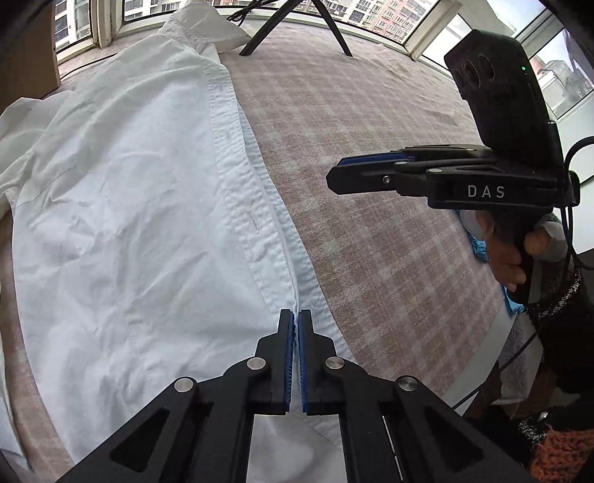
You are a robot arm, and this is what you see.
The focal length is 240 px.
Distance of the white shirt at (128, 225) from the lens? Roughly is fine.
approximately 12 cm

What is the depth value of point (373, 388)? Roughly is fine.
approximately 6 cm

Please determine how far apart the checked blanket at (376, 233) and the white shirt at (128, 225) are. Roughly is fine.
approximately 21 cm

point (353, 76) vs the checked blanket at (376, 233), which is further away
point (353, 76)

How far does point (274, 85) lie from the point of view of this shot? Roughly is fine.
approximately 26 cm

